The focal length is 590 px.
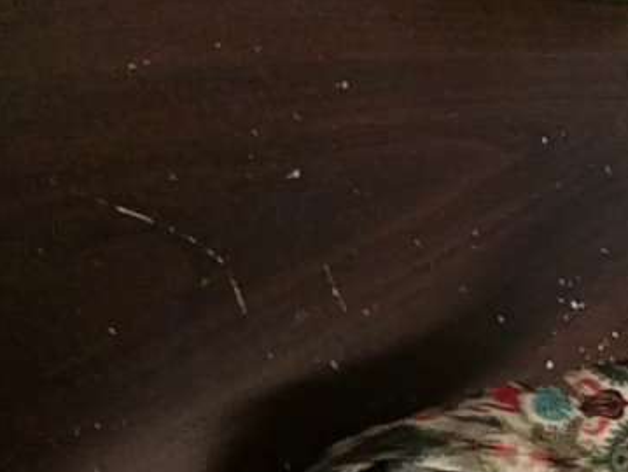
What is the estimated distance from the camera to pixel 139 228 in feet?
0.59

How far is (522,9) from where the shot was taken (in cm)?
31.7

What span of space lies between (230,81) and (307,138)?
0.04 metres

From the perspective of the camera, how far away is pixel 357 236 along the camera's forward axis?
8.74 inches

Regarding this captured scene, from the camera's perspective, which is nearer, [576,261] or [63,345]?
[63,345]

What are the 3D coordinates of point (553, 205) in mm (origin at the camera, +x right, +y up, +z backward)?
(126, 18, -293)

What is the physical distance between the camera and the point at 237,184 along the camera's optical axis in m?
0.20

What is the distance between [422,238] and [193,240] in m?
0.10

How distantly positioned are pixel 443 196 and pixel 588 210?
0.384ft

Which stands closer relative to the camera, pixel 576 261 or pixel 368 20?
pixel 368 20

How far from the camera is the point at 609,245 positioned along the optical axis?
0.32 metres

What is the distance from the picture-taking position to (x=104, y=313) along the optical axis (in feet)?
0.55

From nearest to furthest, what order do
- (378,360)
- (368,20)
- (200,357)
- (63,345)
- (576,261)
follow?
(63,345), (200,357), (378,360), (368,20), (576,261)

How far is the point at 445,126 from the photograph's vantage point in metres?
0.26

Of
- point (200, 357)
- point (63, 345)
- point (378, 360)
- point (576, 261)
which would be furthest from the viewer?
point (576, 261)

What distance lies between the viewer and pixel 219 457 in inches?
6.94

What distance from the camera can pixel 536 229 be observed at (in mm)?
281

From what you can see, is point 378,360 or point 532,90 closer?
point 378,360

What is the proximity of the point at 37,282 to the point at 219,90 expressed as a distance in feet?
0.30

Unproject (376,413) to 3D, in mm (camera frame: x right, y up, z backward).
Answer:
(23, -66, -210)

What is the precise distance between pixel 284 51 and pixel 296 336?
0.11m

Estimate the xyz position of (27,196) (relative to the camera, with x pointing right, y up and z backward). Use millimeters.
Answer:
(-86, 14, -164)

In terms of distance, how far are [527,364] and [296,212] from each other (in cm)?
13.5
